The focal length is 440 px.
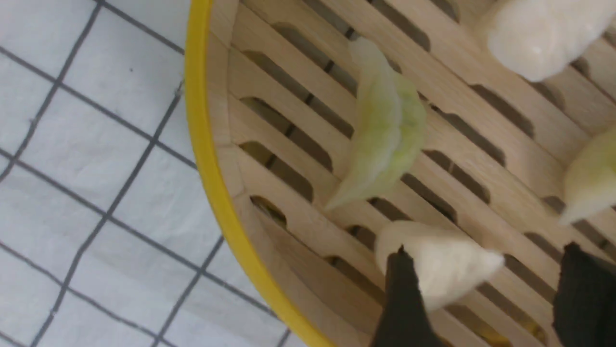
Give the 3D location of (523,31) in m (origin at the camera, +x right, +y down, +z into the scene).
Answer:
(0.067, -0.048, 0.141)

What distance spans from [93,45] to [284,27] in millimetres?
85

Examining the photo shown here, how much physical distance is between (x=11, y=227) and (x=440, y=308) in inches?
7.37

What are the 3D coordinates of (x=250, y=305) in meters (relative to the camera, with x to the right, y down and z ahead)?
(-0.030, 0.055, 0.196)

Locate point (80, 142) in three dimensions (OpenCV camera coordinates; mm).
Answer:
(-102, -17, 190)

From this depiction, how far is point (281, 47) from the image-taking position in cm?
15.7

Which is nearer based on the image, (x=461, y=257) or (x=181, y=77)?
(x=461, y=257)

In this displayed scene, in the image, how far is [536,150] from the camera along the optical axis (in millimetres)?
160

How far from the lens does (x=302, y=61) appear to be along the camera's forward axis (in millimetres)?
158

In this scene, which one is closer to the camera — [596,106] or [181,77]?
[596,106]

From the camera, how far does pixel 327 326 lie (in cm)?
14.9

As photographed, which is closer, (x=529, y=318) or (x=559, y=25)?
(x=559, y=25)

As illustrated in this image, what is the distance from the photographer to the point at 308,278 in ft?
0.54

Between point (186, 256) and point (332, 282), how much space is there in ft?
0.23

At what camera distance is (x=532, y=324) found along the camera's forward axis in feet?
0.56

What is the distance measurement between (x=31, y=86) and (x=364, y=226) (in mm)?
154

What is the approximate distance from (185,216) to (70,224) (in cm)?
5.1

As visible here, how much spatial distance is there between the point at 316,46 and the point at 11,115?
0.14 meters

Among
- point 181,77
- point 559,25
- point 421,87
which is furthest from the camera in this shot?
point 181,77

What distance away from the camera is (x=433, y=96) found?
160 millimetres

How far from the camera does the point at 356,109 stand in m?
0.16

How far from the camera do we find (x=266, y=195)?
163 mm

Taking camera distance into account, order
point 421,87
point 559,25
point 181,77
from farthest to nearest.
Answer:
point 181,77
point 421,87
point 559,25
